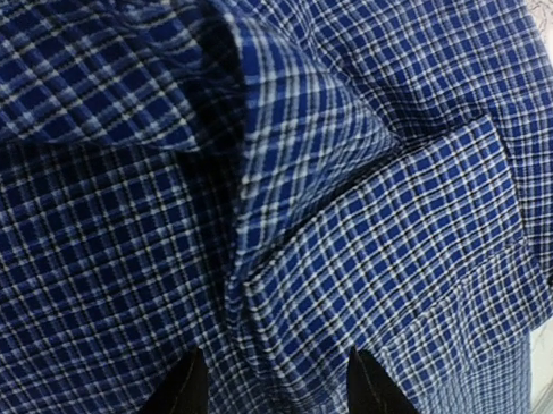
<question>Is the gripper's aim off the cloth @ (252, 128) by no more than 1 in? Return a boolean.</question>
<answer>false</answer>
